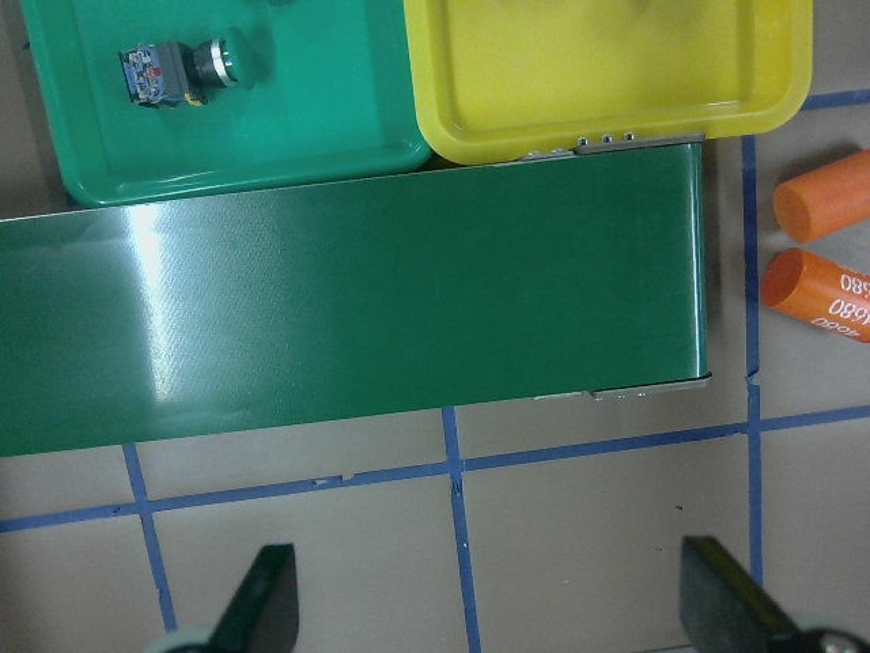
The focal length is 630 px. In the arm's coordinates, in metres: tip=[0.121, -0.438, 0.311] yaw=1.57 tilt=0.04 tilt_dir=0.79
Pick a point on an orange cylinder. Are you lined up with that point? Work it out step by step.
Orange cylinder: at (823, 200)
Where the gripper would land: (447, 365)
Offset right in the image ≈ 0.255 m
Offset up in the image ≈ 0.100 m
Image right, in the arm's axes = (cos(yaw), sin(yaw)) = (cos(1.57), sin(1.57)) = (0.001, 1.000)
Image up, in the arm's axes = (-sin(yaw), cos(yaw)) = (-1.000, 0.001)
Move = offset right × image right + offset up × image up = 0.255 × (0.001, 1.000) + 0.100 × (-1.000, 0.001) = (-0.100, 0.255) m
Target = tip + move = (0.121, -0.438) + (-0.100, 0.255) = (0.021, -0.183) m
Length of the move = √((-0.100)² + 0.255²) = 0.274 m
Lined up (within 0.02 m)? 0.274 ≥ 0.02, so no
